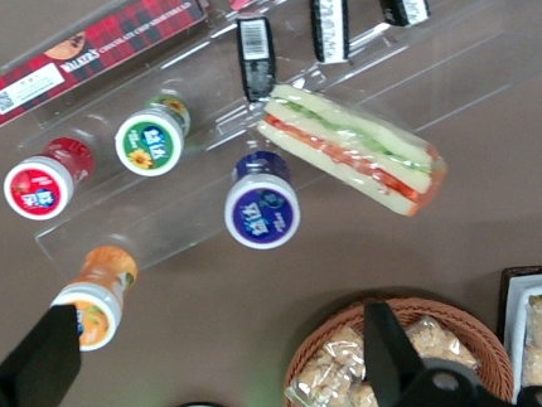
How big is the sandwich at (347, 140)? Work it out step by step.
Physical size ≈ 14.8 cm
Opposite edges: (271, 98), (435, 190)
Apparent size = sqrt((435 - 271)^2 + (190 - 98)^2) = 188 px
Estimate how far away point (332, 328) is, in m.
0.594
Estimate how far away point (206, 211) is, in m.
0.609
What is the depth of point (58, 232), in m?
0.618
